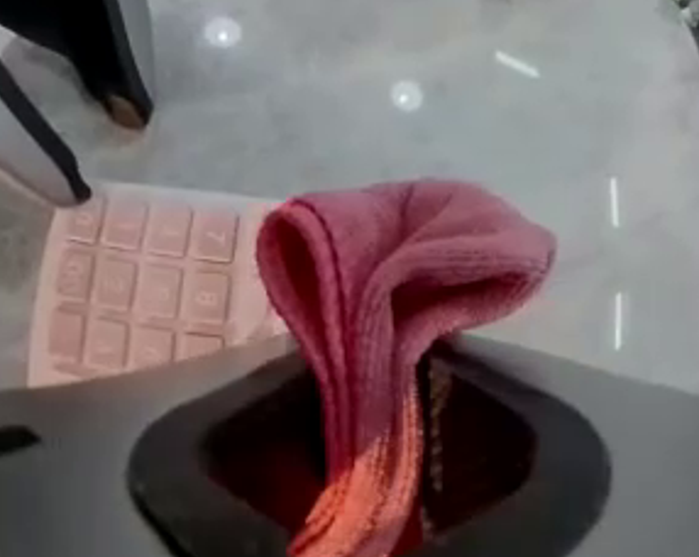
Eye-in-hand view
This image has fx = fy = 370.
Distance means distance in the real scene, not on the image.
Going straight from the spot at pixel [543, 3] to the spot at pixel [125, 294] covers 0.346 metres.
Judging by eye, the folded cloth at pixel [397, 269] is 0.092 metres from the camera.
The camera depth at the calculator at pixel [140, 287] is 0.129 metres.
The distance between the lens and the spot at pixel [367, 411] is 0.092 metres.
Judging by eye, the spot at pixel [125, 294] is 0.128 metres from the camera.
